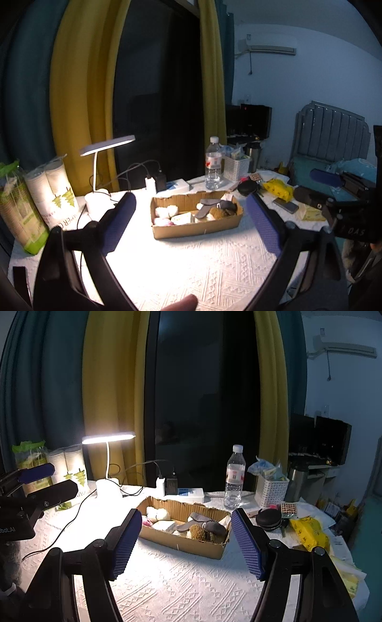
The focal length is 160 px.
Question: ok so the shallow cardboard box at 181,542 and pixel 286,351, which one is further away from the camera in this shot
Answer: Pixel 286,351, it's more distant.

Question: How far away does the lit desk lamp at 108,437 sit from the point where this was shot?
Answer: Roughly 16.1 inches from the viewpoint.

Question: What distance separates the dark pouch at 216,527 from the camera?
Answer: The depth is 14.8 inches.

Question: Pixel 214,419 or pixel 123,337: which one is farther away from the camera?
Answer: Pixel 214,419.

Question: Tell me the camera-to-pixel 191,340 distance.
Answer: Close to 31.3 inches.

